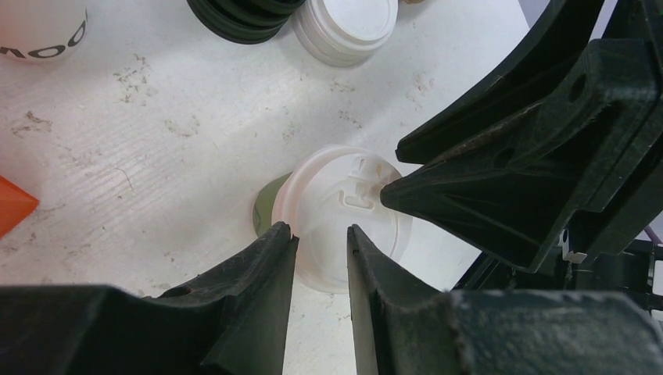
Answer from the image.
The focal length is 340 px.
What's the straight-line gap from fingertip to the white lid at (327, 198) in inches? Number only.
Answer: 1.2
